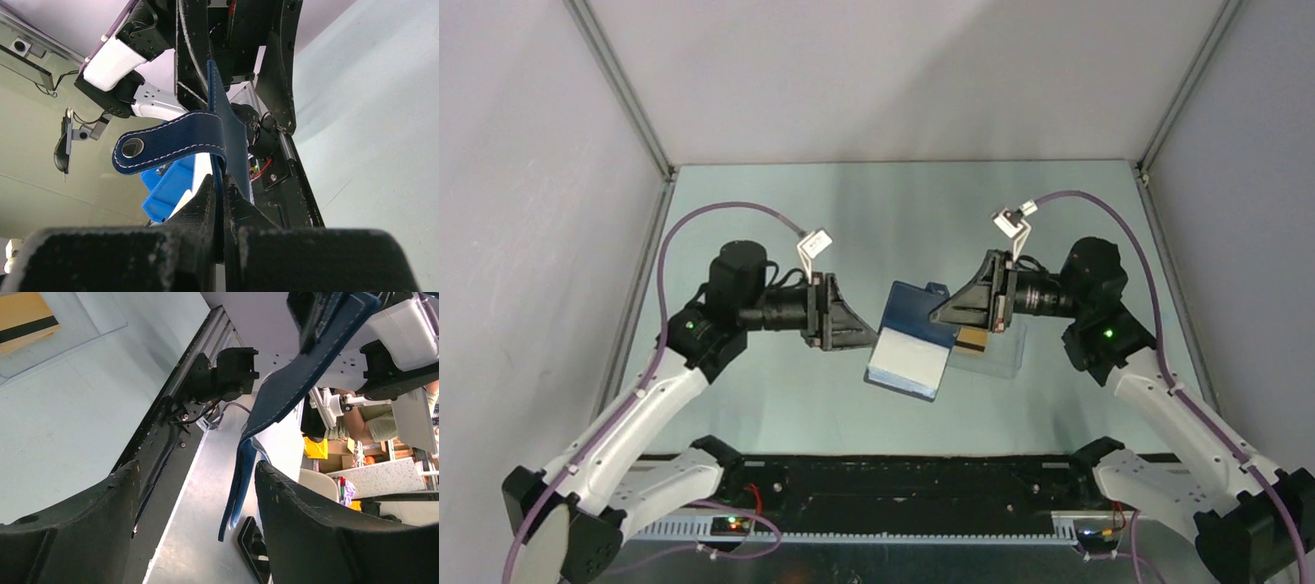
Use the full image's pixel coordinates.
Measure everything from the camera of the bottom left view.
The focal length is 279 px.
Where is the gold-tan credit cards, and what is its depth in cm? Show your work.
Location: (11, 321)
Opposite edges: (1, 297), (22, 347)
Size in the image = √((22 - 1)² + (347 - 297)²) = 54 px
Physical size ≈ 6.1 cm
Distance = focal length · physical size / size in the image = 279 · 6.1 / 54 = 31.5 cm
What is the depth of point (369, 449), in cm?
392.7
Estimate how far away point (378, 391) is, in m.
0.472
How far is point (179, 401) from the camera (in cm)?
54.7
